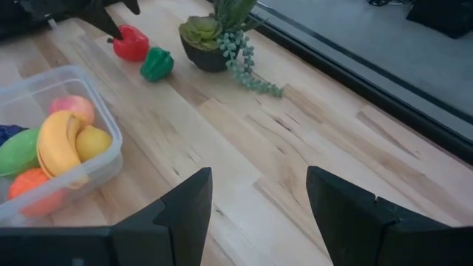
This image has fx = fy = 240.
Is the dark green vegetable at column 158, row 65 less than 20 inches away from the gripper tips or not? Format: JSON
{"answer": true}
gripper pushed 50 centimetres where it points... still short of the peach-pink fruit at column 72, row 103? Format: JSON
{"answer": false}
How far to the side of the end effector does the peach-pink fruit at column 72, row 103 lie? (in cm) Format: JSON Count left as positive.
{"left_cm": 22.5}
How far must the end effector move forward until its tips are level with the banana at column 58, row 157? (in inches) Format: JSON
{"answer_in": 5.2}
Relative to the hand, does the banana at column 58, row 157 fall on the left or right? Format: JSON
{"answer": "left"}
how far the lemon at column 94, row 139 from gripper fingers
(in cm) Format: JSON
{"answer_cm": 25.0}
